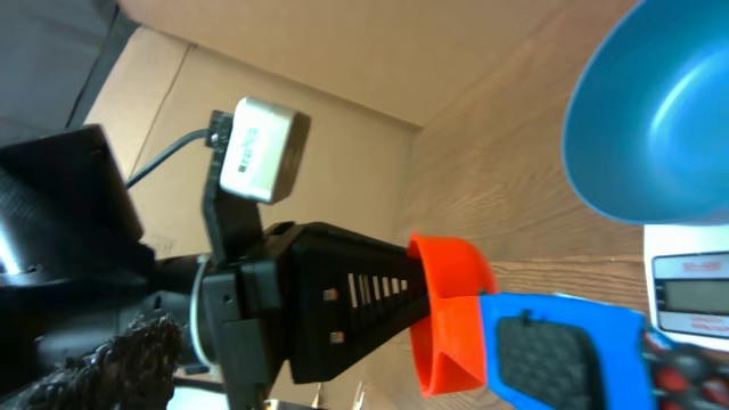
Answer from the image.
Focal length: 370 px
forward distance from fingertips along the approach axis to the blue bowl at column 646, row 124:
8.8 inches
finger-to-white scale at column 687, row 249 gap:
11.5 inches
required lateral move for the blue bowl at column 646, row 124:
right
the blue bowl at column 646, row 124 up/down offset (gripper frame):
0.3 inches up
